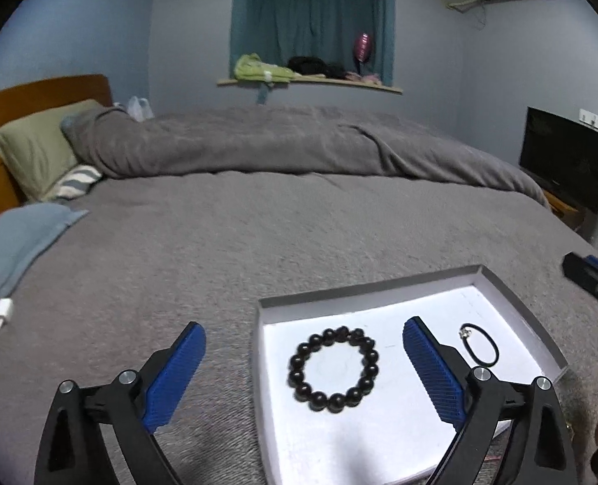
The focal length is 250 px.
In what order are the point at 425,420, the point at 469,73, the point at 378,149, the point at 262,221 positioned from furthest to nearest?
the point at 469,73 → the point at 378,149 → the point at 262,221 → the point at 425,420

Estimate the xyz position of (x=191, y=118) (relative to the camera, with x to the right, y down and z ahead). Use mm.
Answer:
(-481, -554, 960)

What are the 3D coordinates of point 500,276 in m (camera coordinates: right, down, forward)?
(0.309, 0.049, 0.296)

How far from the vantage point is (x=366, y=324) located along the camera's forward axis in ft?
0.810

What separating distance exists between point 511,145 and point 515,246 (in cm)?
166.4

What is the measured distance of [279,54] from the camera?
6.964 feet

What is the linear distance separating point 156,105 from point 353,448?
251.1 cm

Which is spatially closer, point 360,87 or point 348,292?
point 348,292

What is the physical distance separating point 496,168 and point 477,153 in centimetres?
8.8

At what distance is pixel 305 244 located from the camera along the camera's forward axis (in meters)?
0.376

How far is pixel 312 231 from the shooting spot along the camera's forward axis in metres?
0.410

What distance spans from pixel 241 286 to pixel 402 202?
395 mm

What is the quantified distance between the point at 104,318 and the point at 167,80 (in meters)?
2.273

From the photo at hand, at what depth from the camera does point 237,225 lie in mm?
425

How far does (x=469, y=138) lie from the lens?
6.088ft

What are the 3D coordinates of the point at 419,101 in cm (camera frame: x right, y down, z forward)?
(111.9, -134.2, 192.3)

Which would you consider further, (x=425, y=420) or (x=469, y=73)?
(x=469, y=73)

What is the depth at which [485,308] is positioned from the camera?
24.7 cm

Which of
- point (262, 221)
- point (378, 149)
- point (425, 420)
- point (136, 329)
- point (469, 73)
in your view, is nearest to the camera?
point (425, 420)

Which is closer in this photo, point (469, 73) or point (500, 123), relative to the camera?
point (500, 123)

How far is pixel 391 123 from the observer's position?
106.9cm

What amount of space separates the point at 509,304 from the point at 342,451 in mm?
255

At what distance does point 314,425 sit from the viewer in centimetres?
15.9
